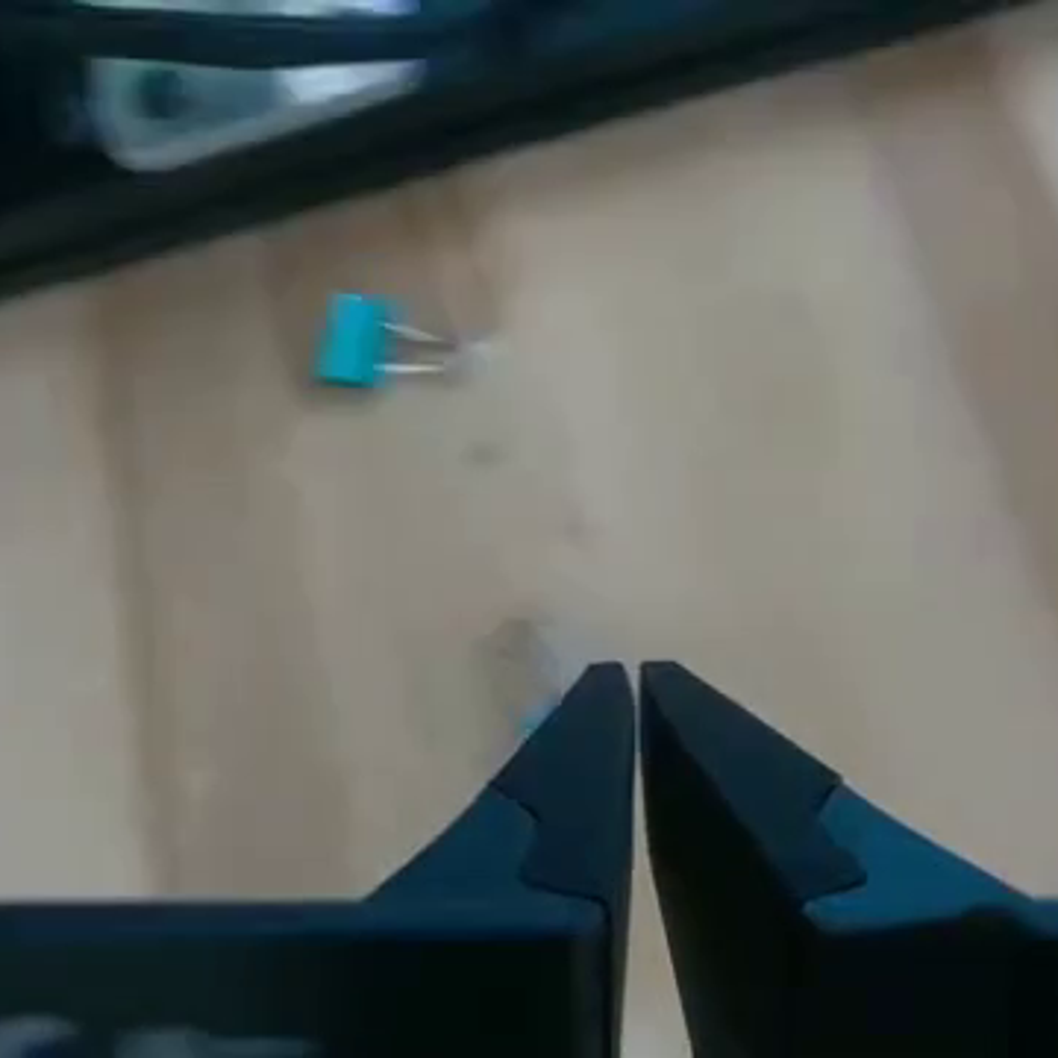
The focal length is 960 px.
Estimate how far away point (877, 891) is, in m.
0.06
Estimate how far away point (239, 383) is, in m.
0.17
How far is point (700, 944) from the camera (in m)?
0.08
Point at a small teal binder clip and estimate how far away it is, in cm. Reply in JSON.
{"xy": [365, 333], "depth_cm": 16.2}
